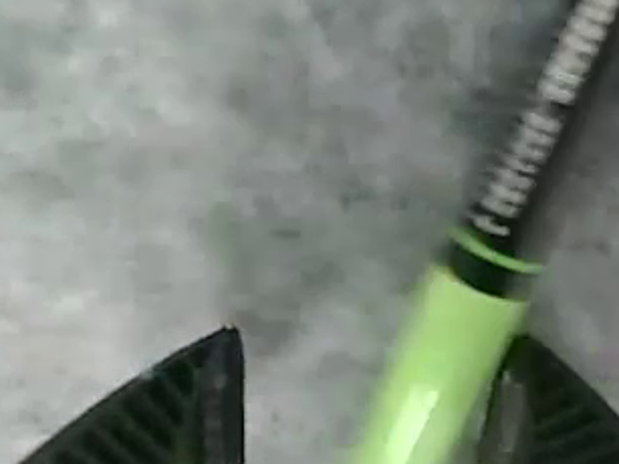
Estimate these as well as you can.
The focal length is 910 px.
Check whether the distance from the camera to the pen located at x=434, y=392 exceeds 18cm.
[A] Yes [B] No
B
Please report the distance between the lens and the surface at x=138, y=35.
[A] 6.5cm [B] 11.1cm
B
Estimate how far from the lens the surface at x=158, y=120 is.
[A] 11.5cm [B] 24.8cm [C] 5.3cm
A
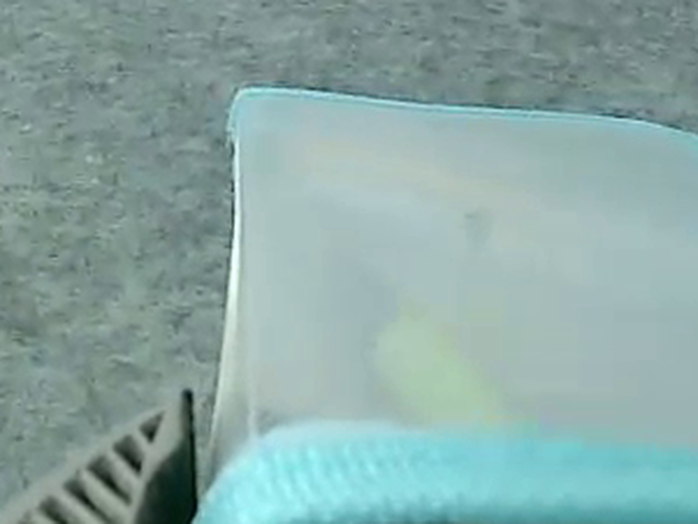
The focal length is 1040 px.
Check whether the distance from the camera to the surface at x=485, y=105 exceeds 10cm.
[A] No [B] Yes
B
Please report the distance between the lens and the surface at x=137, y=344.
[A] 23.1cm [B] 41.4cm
A
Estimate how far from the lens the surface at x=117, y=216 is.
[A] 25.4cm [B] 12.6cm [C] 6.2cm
A
